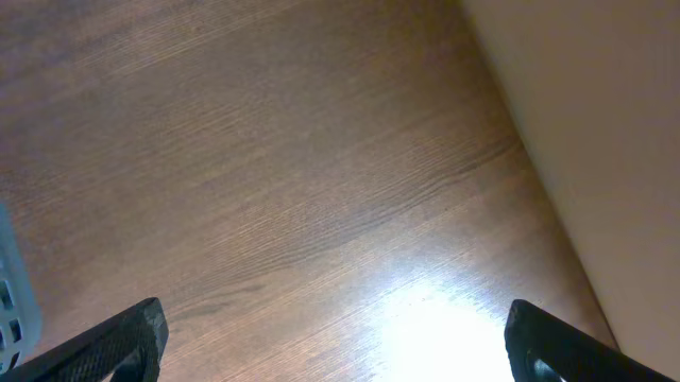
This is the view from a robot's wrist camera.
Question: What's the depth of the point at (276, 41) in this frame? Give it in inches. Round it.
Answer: That's 16 in.

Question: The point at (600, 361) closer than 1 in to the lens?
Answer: no

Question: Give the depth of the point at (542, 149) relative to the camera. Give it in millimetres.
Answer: Depth: 426 mm.

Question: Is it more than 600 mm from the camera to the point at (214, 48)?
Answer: no

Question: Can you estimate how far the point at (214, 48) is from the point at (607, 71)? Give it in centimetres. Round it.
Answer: Around 40 cm.

